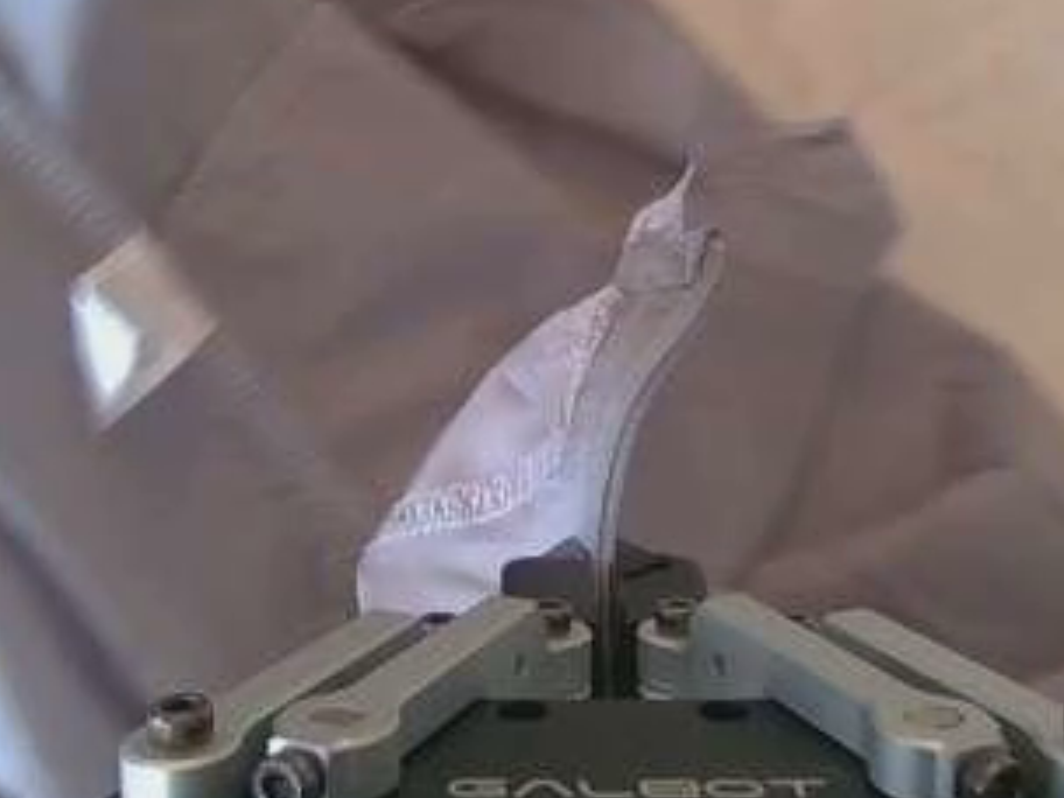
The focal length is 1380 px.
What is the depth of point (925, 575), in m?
0.30
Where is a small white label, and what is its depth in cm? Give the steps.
Location: (131, 337)
Endpoints: (85, 276), (163, 380)
Size in the image = √((163 − 85)² + (380 − 276)²) = 130 px
Physical size ≈ 2.6 cm
Depth = focal length × physical size / size in the image = 1380 × 2.6 / 130 = 27.6 cm
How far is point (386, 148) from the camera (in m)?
0.33
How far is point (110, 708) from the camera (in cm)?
25.3
